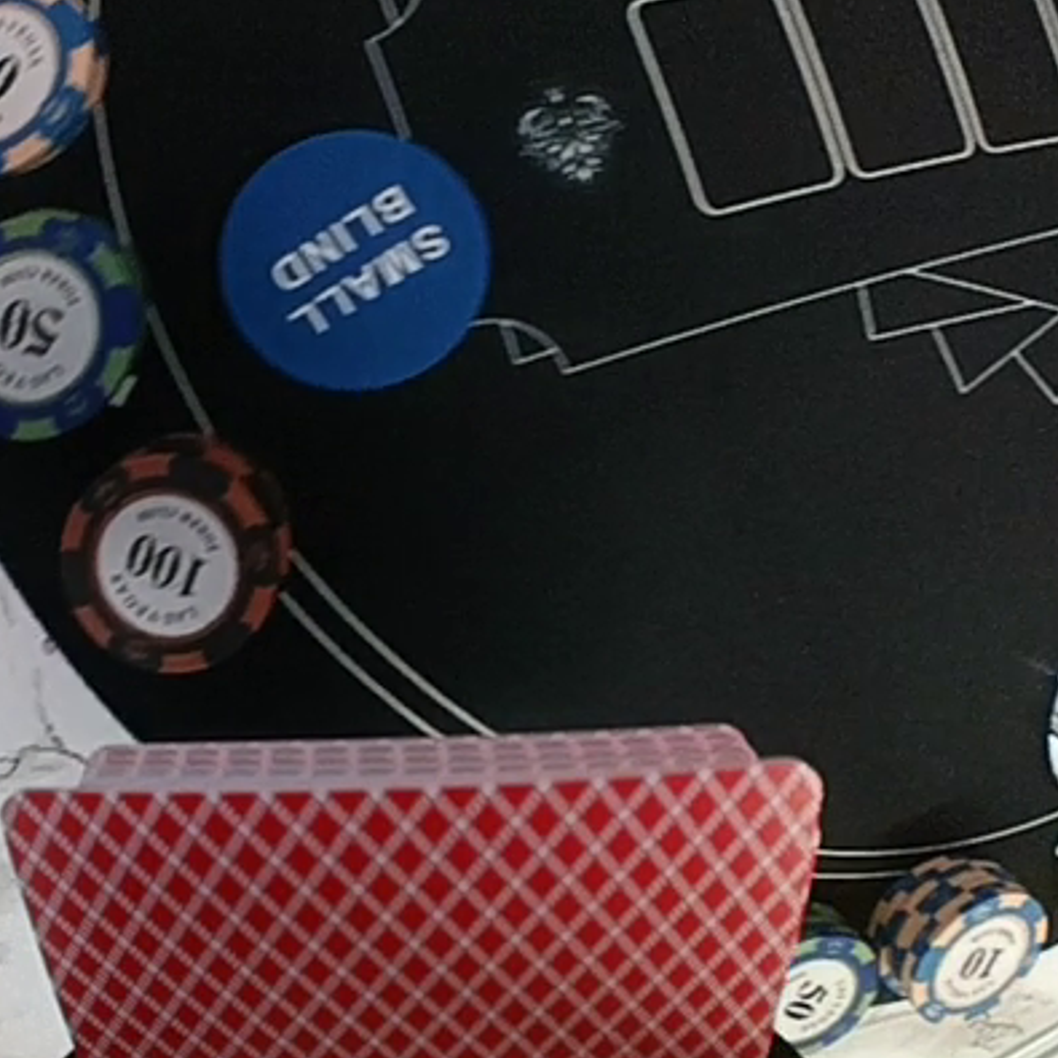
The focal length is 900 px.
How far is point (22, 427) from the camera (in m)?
0.15
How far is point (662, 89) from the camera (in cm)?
15.0
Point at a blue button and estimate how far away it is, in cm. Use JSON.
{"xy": [354, 258], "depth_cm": 15.5}
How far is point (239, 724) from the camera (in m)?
0.18
